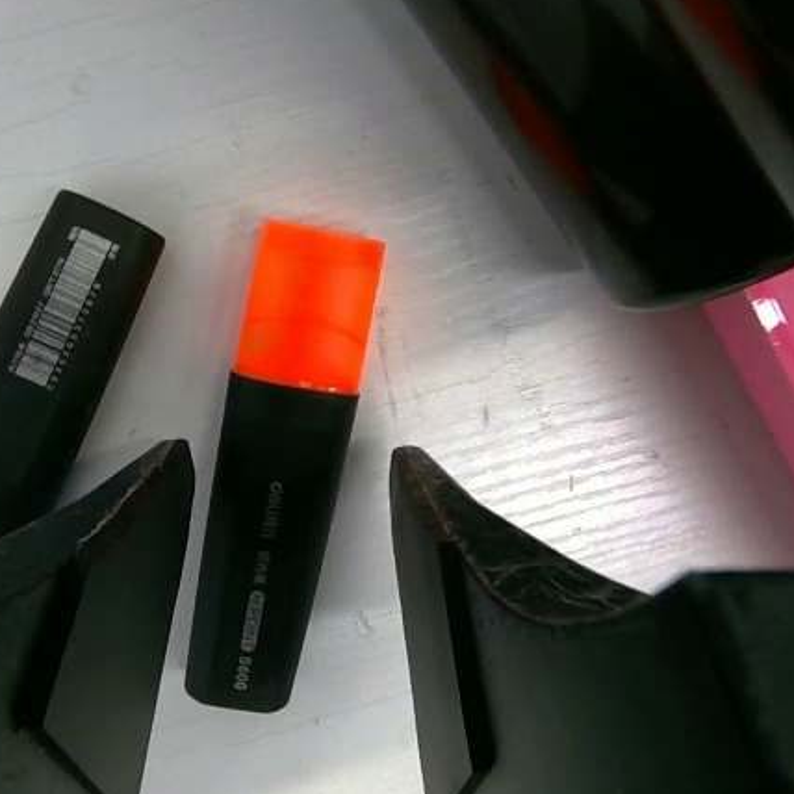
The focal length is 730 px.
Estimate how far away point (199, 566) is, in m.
0.164
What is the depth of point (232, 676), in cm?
15.7
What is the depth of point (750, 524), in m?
0.172
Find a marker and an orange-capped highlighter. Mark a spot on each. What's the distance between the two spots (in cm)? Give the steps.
Marker: pixel (0, 461), depth: about 14.5 cm
Orange-capped highlighter: pixel (314, 288), depth: about 14.6 cm
Gap across the image: about 7.2 cm
Depth gap = 14.6 - 14.5 = 0.1 cm
Distance = sqrt(gap across the image^2 + depth gap^2) = sqrt(7.2^2 + 0.1^2) = 7.2 cm
